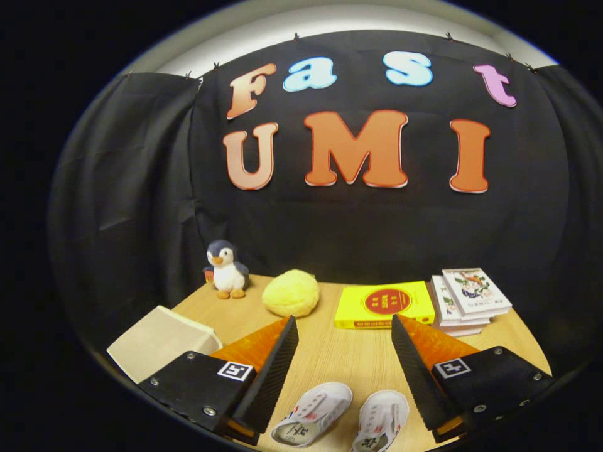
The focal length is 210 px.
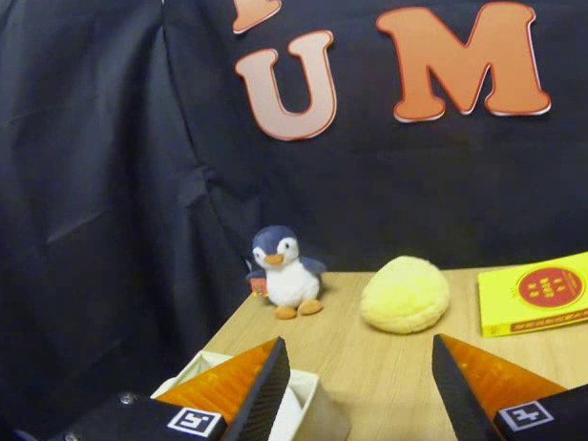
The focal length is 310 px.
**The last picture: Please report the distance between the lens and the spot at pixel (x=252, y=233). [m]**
Roughly 0.997 m from the viewpoint.

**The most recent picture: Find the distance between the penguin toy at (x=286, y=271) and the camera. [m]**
The depth is 0.627 m.

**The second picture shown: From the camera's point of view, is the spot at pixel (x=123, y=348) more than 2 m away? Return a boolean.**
False

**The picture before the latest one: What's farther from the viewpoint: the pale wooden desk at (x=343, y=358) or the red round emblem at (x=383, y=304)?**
The red round emblem, by depth.

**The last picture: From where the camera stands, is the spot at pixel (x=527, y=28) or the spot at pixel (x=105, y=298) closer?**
Should be the spot at pixel (x=527, y=28).

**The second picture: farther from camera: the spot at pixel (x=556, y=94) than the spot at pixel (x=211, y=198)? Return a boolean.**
False

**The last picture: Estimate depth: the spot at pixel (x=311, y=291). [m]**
The depth is 0.636 m.

